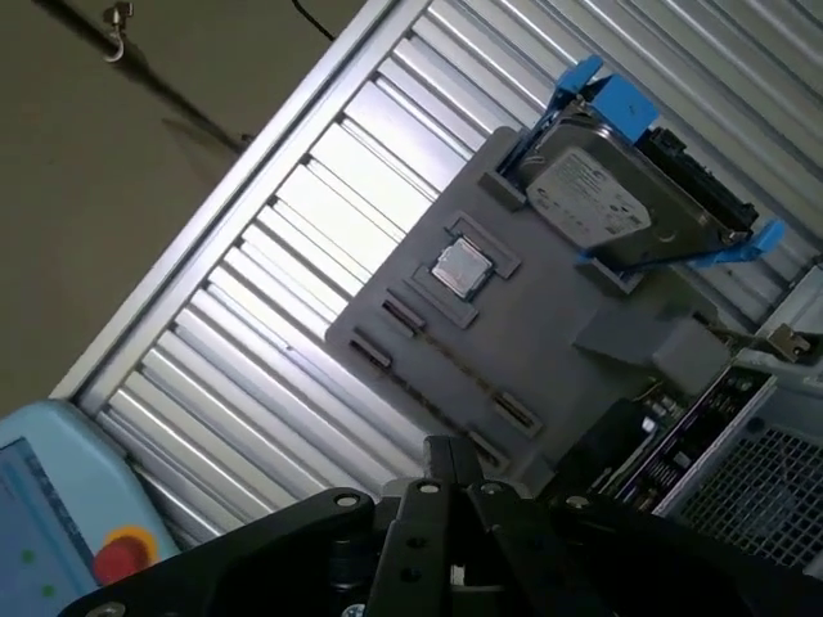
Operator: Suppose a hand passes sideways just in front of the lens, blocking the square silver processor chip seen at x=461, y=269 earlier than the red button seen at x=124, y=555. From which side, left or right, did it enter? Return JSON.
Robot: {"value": "right"}
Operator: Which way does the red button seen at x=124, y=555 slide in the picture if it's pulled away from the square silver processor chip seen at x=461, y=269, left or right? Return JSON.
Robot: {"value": "left"}
